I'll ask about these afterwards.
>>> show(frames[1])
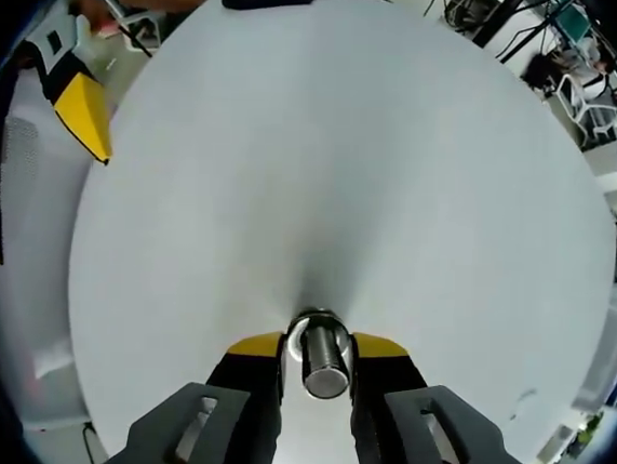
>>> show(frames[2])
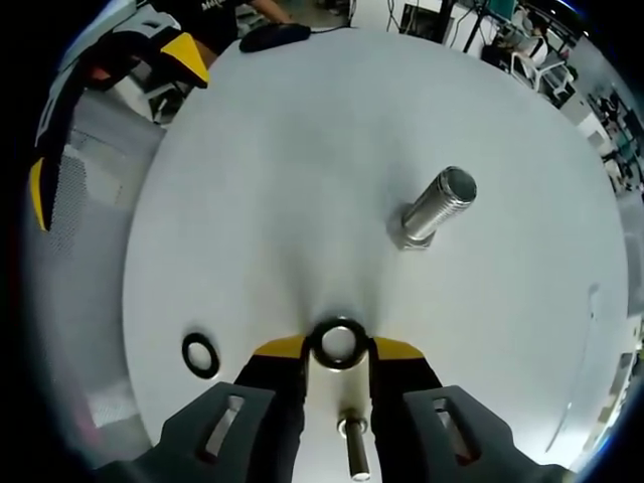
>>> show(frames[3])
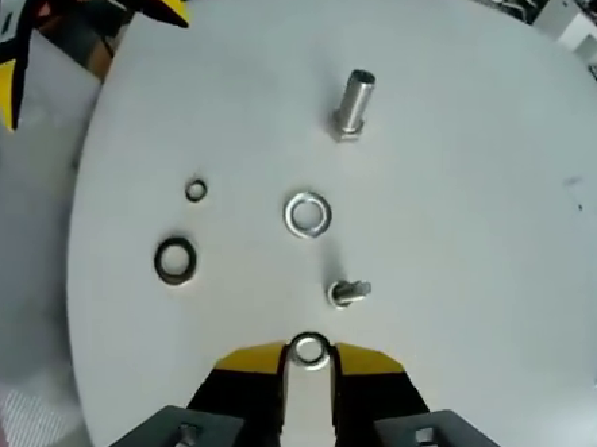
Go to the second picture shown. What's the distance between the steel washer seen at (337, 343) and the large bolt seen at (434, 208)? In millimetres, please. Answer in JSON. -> {"estimate_mm": 94}
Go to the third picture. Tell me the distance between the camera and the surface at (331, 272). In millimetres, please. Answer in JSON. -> {"estimate_mm": 201}
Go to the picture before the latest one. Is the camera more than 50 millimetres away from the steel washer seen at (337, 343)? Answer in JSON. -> {"estimate": true}
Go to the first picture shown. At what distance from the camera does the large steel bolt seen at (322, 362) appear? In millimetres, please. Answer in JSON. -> {"estimate_mm": 82}
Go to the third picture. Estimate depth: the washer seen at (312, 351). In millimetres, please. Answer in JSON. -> {"estimate_mm": 123}
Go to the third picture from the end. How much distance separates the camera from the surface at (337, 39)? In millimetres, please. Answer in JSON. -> {"estimate_mm": 160}
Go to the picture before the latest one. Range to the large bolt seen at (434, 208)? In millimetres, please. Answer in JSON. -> {"estimate_mm": 89}
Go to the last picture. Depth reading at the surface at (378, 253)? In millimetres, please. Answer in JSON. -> {"estimate_mm": 208}
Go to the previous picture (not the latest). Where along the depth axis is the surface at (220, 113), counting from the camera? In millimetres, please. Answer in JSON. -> {"estimate_mm": 171}
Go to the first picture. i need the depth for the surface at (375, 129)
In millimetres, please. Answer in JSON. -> {"estimate_mm": 154}
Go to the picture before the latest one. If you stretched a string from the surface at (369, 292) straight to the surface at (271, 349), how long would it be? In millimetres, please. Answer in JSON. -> {"estimate_mm": 69}
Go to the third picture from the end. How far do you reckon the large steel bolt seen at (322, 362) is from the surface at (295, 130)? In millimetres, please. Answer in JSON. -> {"estimate_mm": 144}
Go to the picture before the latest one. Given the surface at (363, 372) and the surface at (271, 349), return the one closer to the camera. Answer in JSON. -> {"estimate": "surface at (271, 349)"}
